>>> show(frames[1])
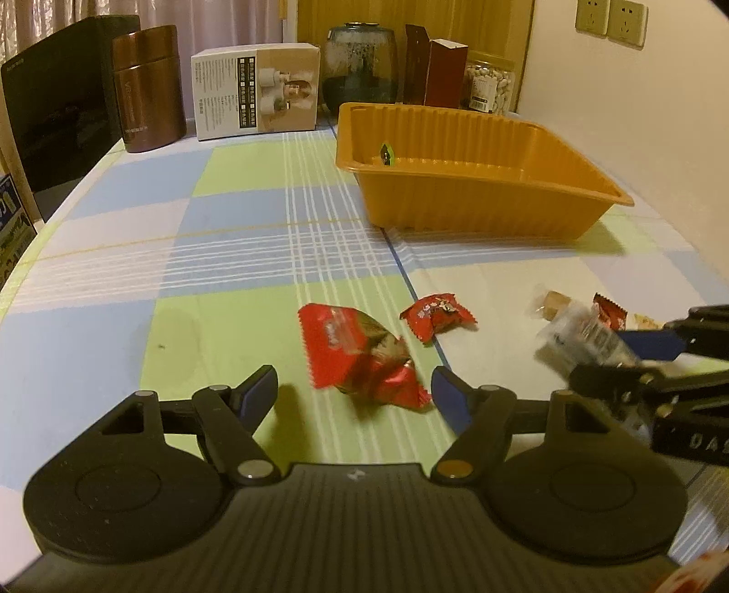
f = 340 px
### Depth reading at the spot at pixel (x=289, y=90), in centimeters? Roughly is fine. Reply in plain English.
About 43 centimetres from the camera.

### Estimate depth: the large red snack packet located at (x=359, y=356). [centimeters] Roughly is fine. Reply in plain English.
It's roughly 14 centimetres from the lens.

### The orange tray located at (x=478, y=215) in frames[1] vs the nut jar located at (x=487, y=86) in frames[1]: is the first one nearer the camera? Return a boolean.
true

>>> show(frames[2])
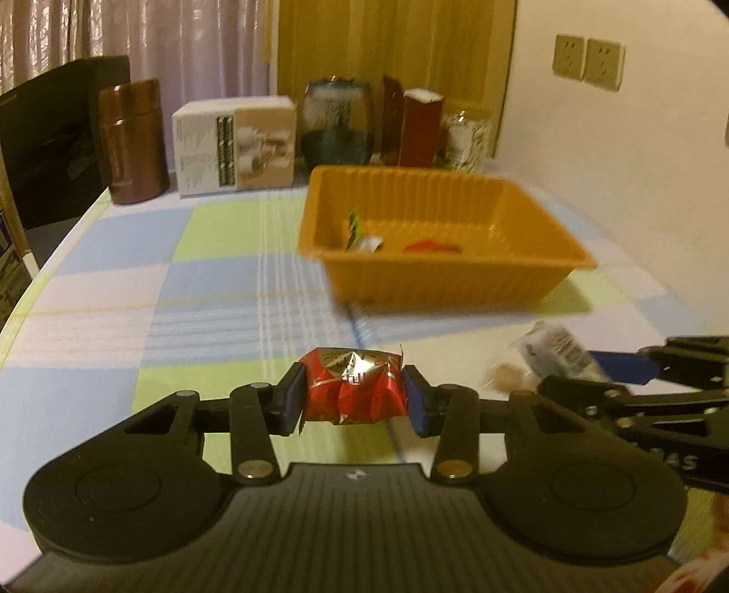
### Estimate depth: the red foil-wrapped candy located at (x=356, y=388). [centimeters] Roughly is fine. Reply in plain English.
Estimated at 14 centimetres.

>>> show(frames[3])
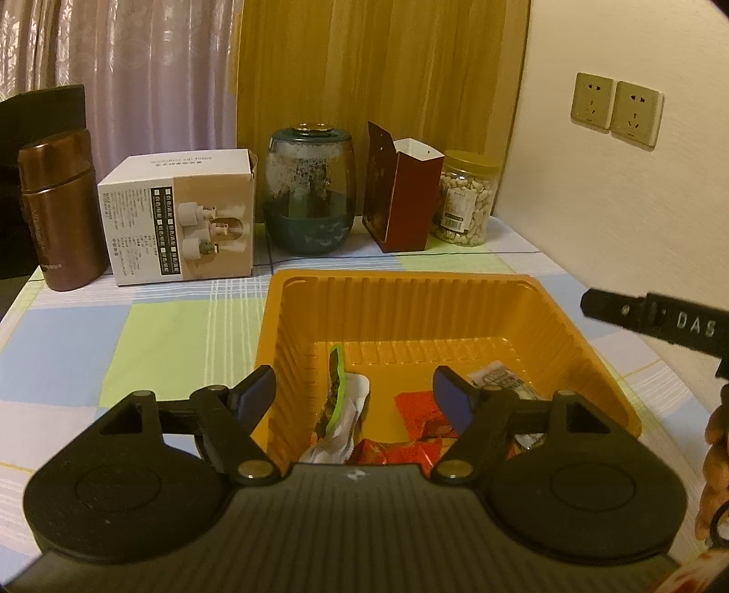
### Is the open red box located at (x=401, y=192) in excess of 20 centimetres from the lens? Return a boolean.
true

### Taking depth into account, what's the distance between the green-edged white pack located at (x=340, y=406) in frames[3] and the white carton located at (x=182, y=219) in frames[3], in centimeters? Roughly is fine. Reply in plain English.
roughly 27 centimetres

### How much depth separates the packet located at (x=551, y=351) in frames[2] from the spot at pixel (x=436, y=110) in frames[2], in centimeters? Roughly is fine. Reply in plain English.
34 centimetres.

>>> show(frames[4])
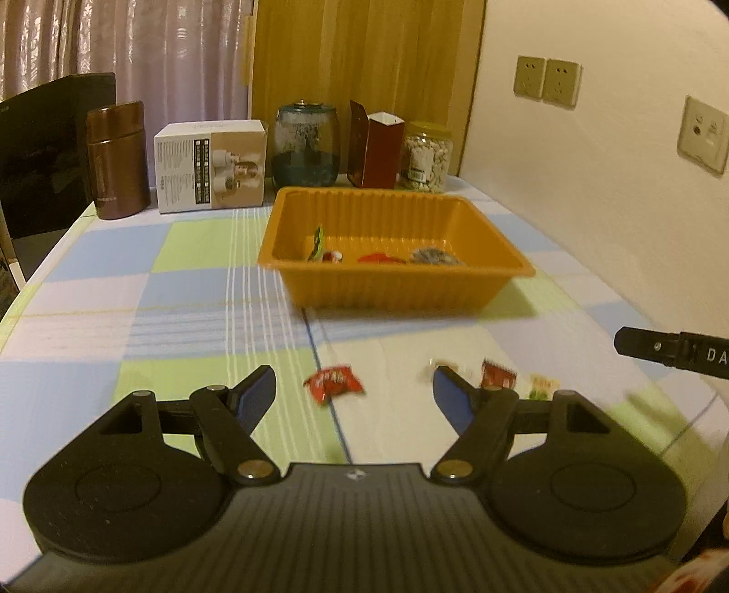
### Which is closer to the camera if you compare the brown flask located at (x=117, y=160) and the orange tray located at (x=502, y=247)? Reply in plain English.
That's the orange tray.

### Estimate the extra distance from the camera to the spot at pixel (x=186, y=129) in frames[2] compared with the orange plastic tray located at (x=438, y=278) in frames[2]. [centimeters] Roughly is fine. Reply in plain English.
By about 13 centimetres.

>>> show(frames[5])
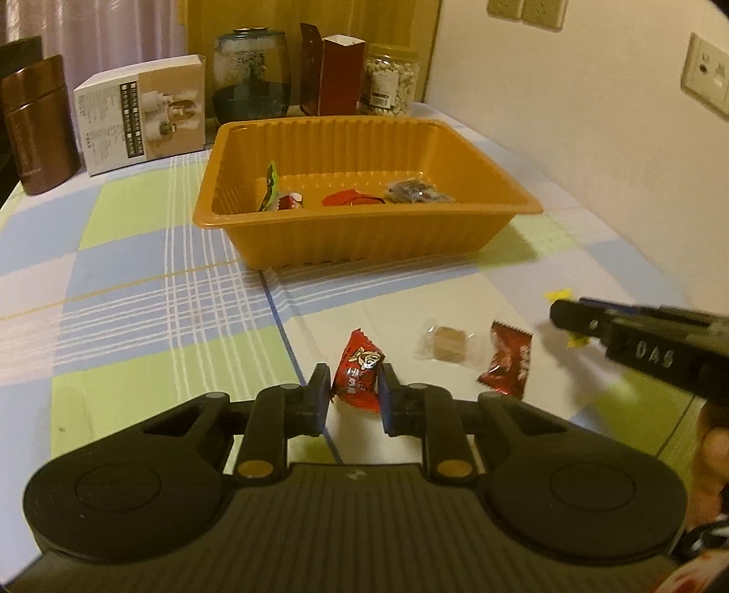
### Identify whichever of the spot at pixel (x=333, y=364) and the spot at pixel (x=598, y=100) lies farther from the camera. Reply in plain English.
The spot at pixel (x=598, y=100) is further away.

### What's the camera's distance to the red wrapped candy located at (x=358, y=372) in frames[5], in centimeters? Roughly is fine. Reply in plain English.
I'd say 15 centimetres.

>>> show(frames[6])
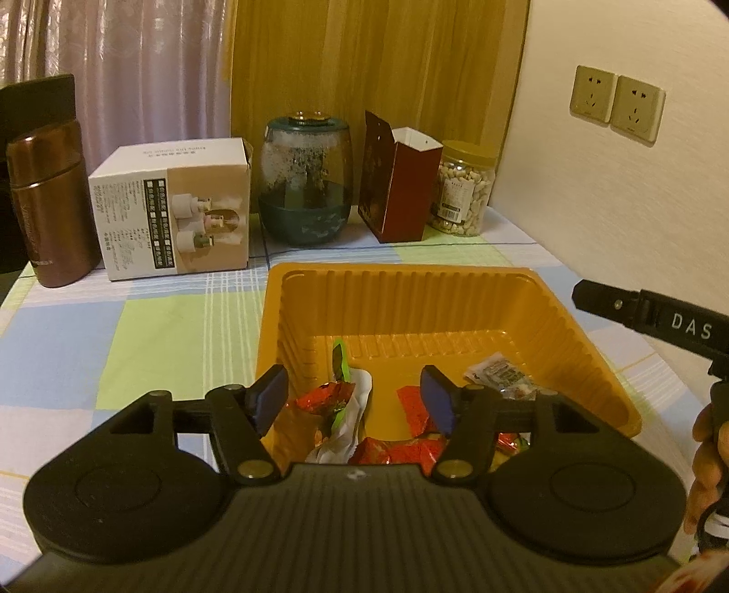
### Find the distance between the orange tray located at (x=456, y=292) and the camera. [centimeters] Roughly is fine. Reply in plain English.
Roughly 33 centimetres from the viewpoint.

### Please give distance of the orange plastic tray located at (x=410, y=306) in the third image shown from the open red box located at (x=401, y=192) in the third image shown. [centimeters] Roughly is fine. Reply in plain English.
roughly 19 centimetres

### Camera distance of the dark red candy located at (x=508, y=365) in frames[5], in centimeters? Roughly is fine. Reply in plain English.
The depth is 20 centimetres.

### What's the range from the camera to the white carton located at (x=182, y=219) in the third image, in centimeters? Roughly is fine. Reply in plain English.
Maybe 34 centimetres.

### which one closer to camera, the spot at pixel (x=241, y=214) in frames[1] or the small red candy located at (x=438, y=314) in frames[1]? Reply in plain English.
The small red candy located at (x=438, y=314) in frames[1], by the look of it.

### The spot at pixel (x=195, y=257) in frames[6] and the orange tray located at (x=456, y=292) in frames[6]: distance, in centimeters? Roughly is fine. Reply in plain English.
I'd say 29 centimetres.

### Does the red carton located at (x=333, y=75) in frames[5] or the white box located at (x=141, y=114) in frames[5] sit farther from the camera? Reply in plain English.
It's the red carton.

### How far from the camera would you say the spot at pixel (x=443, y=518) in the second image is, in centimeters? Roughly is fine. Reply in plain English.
Looks like 5 centimetres.

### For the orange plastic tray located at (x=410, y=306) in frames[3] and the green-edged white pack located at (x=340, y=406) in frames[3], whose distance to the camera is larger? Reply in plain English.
The orange plastic tray is the farther one.

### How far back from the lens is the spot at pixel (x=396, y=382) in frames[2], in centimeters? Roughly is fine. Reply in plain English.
14 centimetres.

